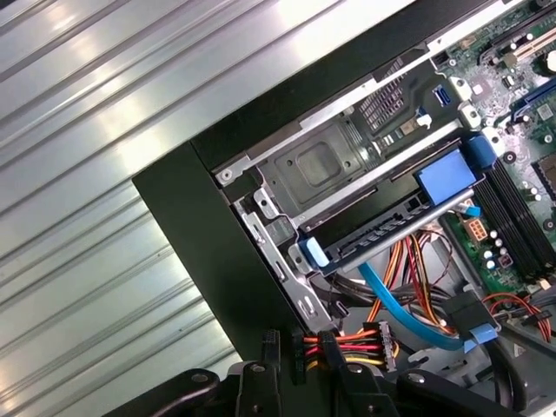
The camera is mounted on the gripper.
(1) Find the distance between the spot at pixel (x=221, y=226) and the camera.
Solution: 6.7 inches.
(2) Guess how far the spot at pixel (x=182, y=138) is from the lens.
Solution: 13.6 inches.
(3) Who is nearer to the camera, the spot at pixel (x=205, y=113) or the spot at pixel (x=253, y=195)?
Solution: The spot at pixel (x=253, y=195).
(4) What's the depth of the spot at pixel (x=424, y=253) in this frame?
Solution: 13.1 inches.
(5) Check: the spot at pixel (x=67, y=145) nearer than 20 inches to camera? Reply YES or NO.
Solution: YES.
